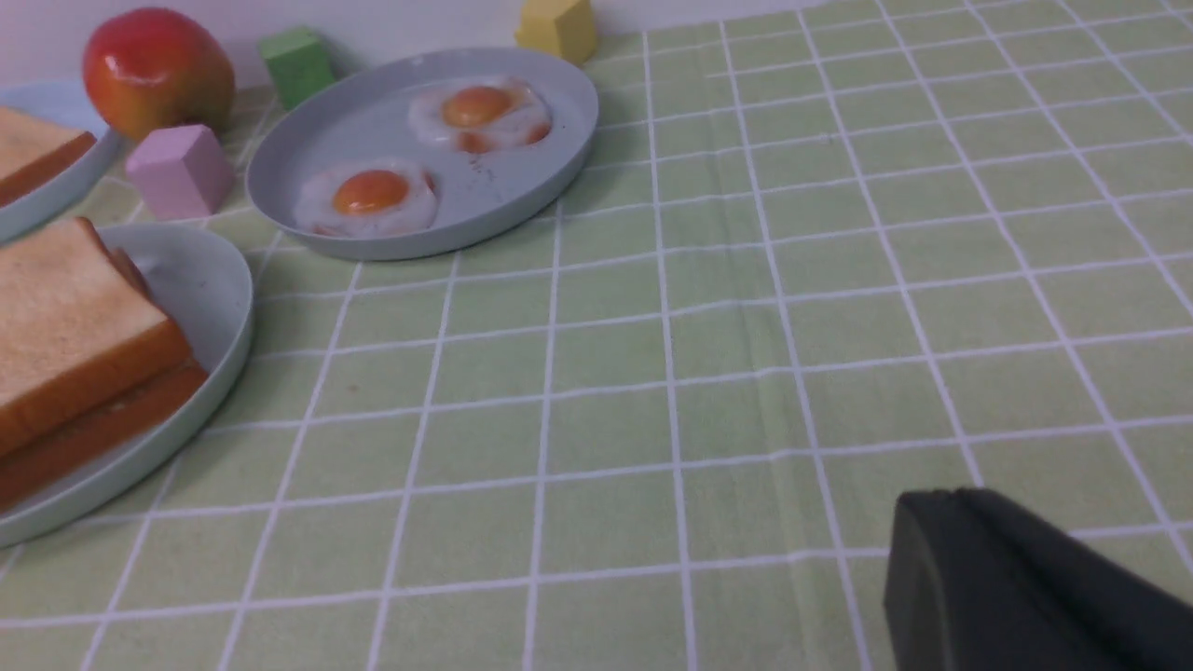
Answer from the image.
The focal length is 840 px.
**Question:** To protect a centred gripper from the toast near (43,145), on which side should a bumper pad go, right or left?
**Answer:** left

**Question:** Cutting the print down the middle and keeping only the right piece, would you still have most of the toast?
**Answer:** no

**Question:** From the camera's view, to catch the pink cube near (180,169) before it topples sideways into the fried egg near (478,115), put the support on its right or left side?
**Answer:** right

